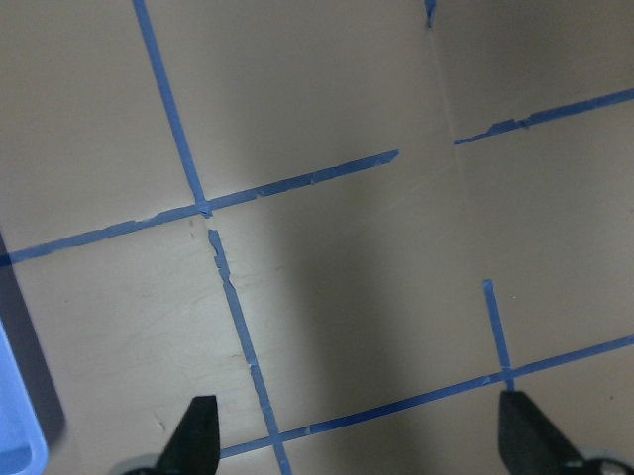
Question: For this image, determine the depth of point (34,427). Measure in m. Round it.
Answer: 0.43

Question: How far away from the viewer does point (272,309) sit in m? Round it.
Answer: 0.44

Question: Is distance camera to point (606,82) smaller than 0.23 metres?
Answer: no

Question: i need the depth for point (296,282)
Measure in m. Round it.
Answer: 0.44

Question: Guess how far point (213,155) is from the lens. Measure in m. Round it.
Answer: 0.42

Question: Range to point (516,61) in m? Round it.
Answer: 0.42

